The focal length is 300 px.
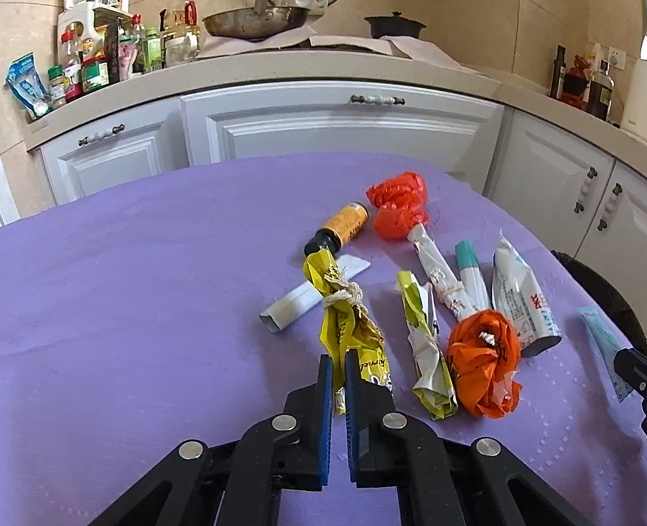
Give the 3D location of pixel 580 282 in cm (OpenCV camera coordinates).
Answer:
(43.4, 2.1, 37.0)

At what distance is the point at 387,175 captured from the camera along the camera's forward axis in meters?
0.38

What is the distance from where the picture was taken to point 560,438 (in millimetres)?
108

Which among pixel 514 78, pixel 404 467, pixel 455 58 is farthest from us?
pixel 455 58

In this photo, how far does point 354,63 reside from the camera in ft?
1.75

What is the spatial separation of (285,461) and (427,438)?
1.43 inches

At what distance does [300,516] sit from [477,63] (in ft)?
4.01

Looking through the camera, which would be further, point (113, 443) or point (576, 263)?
point (576, 263)

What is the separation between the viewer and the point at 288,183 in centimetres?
34.6

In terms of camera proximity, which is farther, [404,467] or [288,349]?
[288,349]

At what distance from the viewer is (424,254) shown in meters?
0.21

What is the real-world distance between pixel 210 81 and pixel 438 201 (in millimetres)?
489

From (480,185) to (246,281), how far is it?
2.629ft

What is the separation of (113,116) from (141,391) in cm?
60.4

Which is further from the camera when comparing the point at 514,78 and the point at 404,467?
the point at 514,78

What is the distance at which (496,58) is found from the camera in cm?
70.5

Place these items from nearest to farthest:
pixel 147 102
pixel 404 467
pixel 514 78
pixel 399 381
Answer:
pixel 404 467, pixel 399 381, pixel 147 102, pixel 514 78

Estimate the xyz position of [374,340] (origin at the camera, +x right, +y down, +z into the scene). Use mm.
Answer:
(23, 36, 134)

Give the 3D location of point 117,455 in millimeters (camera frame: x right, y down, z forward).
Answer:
(-109, 96, 104)

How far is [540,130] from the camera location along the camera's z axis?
560 mm

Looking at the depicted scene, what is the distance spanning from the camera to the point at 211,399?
0.452ft

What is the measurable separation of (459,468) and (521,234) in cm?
29.3

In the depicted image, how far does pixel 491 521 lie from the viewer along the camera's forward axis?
0.123 ft
